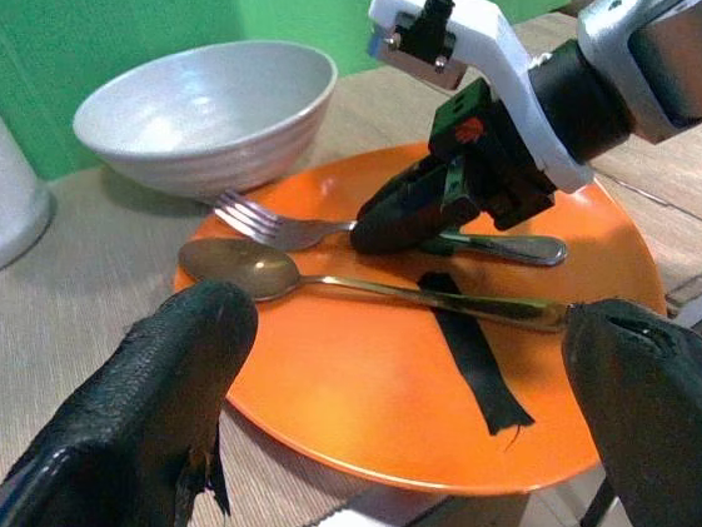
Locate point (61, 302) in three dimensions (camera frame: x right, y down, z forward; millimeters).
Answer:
(-155, 21, 276)

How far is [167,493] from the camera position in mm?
68

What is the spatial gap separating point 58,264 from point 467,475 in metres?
0.259

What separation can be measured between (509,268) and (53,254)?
0.863 feet

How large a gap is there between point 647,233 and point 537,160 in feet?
0.391

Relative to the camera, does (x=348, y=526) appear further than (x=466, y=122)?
No

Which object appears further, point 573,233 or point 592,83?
point 573,233

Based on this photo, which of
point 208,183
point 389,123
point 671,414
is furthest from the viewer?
point 389,123

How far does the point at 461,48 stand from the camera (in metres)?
0.178

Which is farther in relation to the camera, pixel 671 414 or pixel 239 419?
pixel 239 419

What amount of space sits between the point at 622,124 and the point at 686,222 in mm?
129

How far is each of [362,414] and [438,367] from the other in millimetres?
39

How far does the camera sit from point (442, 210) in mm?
212

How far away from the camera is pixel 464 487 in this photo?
160 millimetres

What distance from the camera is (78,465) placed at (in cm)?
5.5

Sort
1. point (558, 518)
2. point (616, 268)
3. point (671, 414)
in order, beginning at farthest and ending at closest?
point (558, 518), point (616, 268), point (671, 414)

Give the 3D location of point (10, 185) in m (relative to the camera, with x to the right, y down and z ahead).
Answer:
(-0.198, -0.045, 0.300)

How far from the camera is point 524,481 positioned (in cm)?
16.0

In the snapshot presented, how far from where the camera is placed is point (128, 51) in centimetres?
35.7

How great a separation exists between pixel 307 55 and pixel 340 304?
0.185 metres

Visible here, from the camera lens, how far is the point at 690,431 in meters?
0.064

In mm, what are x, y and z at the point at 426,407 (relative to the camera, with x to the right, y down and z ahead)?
(29, 55, 195)

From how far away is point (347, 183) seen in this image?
1.026ft
